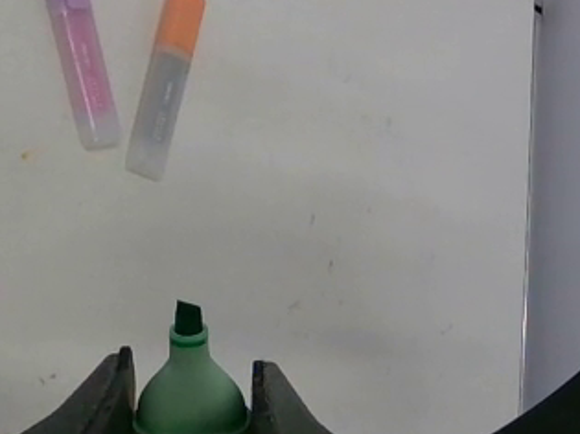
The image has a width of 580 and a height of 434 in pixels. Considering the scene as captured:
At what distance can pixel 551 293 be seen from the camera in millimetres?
754

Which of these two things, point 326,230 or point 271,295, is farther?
point 326,230

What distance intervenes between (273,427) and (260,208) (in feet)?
1.282

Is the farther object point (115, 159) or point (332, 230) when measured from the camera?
point (332, 230)

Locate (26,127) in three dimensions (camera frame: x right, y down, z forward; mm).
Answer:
(-142, -48, 382)

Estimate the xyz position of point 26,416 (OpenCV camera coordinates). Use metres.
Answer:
(-0.140, 0.106, 0.365)

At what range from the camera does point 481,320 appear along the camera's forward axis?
65.9 centimetres

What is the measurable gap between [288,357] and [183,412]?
1.216ft

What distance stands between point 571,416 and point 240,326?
32.2 cm

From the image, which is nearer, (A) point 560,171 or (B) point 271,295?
(B) point 271,295

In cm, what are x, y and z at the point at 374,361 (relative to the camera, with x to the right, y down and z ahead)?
(6.5, 11.2, 55.7)

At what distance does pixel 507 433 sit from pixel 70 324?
0.913ft

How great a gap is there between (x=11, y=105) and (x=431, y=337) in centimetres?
38.6

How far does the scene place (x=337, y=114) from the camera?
550 mm

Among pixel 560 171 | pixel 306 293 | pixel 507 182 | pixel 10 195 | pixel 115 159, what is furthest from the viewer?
pixel 560 171

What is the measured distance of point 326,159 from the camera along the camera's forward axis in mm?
539

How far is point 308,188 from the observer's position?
523mm

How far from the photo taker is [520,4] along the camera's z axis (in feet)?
2.430

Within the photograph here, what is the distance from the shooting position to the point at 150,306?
0.424 metres

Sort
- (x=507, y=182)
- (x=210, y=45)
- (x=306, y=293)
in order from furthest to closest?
(x=507, y=182), (x=306, y=293), (x=210, y=45)

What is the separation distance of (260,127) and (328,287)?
126 millimetres

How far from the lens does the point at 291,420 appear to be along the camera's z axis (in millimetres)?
105

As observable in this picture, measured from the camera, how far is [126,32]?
431 millimetres
